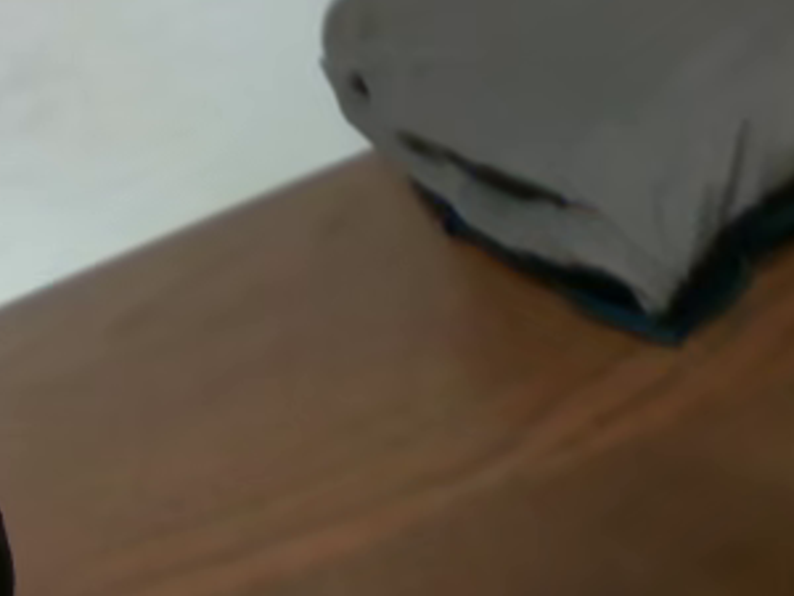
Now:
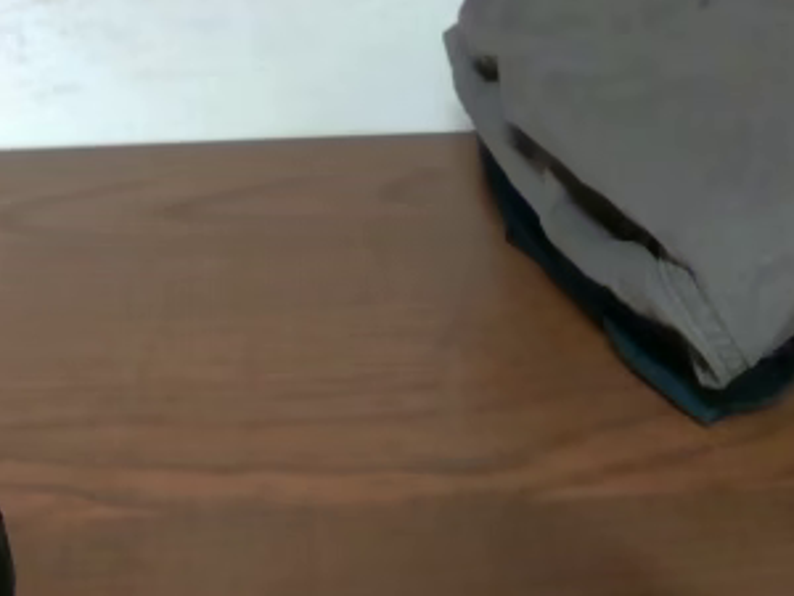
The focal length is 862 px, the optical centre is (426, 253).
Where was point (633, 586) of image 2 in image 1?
[643, 528]
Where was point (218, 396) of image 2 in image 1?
[215, 484]
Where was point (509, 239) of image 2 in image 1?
[450, 232]
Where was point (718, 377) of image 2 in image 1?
[657, 300]
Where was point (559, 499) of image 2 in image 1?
[554, 468]
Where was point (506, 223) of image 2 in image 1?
[442, 218]
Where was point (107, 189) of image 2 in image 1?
[69, 322]
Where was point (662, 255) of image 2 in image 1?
[566, 203]
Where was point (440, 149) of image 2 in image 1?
[367, 168]
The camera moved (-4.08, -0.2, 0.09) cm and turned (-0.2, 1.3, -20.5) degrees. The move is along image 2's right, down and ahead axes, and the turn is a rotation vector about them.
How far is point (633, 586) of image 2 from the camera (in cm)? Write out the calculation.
In image 1: (643, 528)
Lens distortion: small
Without the rotation = (643, 528) rotated by (0.2, -1.3, 20.5) degrees = (514, 578)
Disparity in x = 514 - 633 = -119 px
Pixels from centre = 514 - 426 = 88 px
Depth = (focal length · move right - pixels from centre · move ahead) / disparity = (862 · (-4.08) - 88 · 0.09) / (-119) = (-3516.96 - 7.92) / (-119) = -3524.88 / (-119) = 29.6 cm
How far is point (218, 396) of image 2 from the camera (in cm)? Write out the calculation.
In image 1: (215, 484)
Lens distortion: small
Without the rotation = (215, 484) rotated by (0.2, -1.3, 20.5) degrees = (127, 390)
Disparity in x = 127 - 218 = -91 px
Pixels from centre = 127 - 426 = -299 px
Depth = (focal length · move right - pixels from centre · move ahead) / disparity = (862 · (-4.08) - (-299) · 0.09) / (-91) = (-3516.96 - (-26.91)) / (-91) = -3490.05 / (-91) = 38.4 cm
